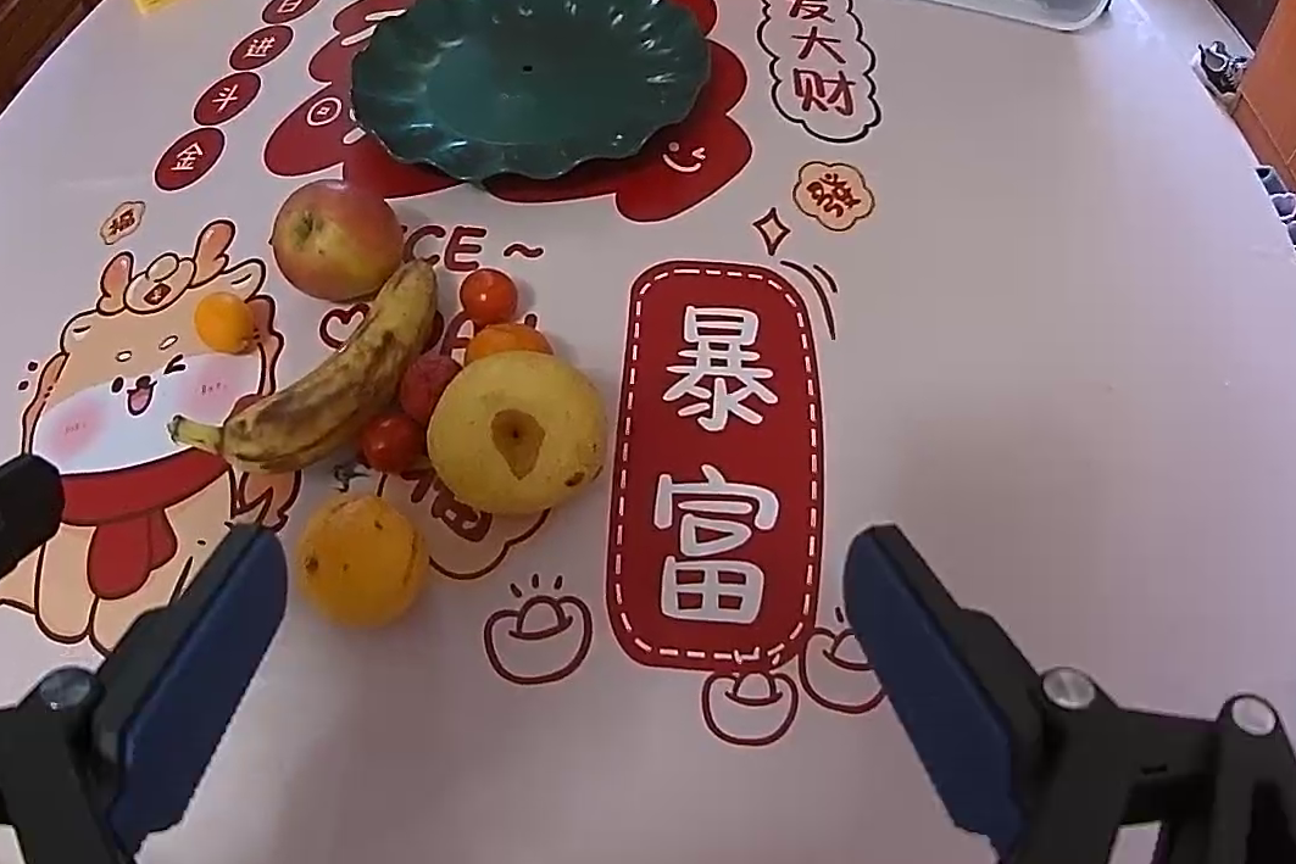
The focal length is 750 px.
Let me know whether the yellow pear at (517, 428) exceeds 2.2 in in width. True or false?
true
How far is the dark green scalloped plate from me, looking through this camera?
Roughly 19.1 in from the viewpoint.
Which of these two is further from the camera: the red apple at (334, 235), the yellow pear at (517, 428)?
Farther: the red apple
